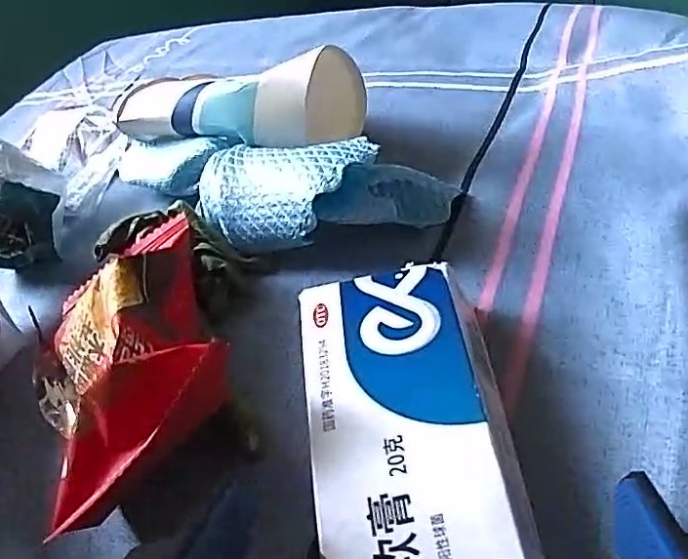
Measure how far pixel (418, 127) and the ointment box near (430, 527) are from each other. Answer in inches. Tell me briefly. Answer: Measured in 3D, the distance from pixel (418, 127) to the ointment box near (430, 527) is 7.9 inches.
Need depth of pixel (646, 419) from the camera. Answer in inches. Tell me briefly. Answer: The range from the camera to pixel (646, 419) is 5.4 inches.
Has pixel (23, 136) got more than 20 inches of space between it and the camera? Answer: No
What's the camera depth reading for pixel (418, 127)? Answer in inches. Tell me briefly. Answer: The distance from the camera to pixel (418, 127) is 10.6 inches.
